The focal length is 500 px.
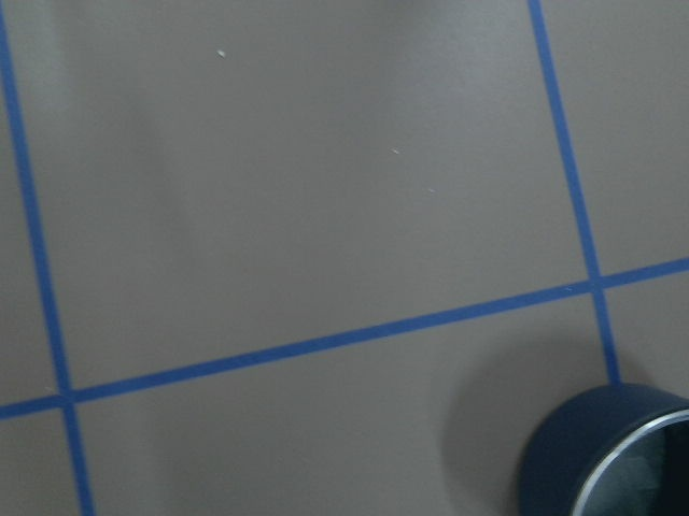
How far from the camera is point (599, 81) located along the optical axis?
0.39m

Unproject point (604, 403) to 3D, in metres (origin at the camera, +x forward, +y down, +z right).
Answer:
(0.344, 0.099, 0.179)

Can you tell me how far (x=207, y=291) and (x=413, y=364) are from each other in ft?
0.53

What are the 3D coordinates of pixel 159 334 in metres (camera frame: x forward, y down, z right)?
(0.363, 0.054, -0.134)

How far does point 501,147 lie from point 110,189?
11.46 inches

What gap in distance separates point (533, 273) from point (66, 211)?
348 millimetres

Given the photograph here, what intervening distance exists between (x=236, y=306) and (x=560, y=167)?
0.875 ft

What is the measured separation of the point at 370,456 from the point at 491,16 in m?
0.34

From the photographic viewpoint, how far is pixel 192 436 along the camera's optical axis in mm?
363

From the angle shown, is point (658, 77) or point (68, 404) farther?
point (658, 77)

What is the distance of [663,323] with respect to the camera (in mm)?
386

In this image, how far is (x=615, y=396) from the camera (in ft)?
1.14

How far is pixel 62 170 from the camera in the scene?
0.36m

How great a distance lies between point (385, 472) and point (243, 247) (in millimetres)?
197

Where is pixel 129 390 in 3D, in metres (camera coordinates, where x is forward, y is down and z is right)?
(0.361, 0.095, -0.155)

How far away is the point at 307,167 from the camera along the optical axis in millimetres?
370

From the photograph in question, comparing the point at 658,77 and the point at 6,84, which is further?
the point at 658,77

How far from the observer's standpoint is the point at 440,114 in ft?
1.24

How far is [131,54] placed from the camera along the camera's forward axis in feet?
1.19

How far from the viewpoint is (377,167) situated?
374mm

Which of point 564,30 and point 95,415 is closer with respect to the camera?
point 95,415
